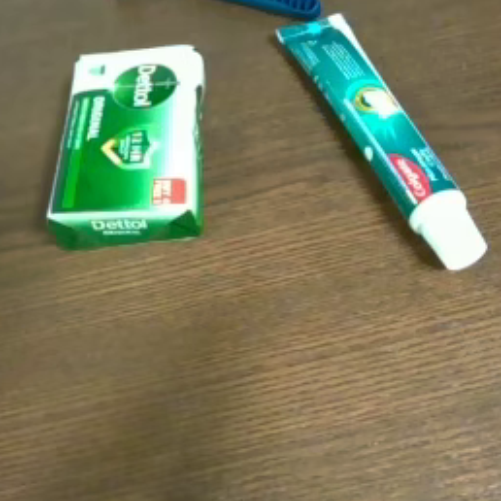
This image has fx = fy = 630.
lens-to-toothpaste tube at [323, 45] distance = 291 millimetres
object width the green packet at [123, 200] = 56 millimetres
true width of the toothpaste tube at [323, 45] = 23 millimetres
